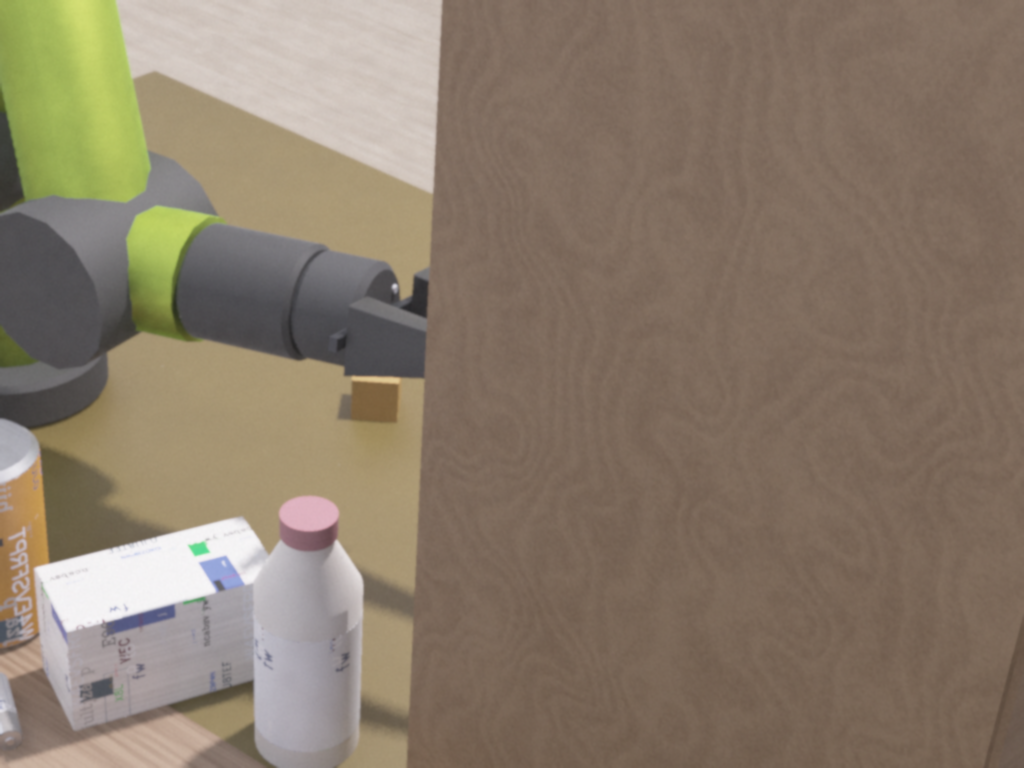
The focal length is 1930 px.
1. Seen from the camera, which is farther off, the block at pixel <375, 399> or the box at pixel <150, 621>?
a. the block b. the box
a
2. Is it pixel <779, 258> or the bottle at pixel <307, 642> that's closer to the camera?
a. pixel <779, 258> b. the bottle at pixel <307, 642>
a
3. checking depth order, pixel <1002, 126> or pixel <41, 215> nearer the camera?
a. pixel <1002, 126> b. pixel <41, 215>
a
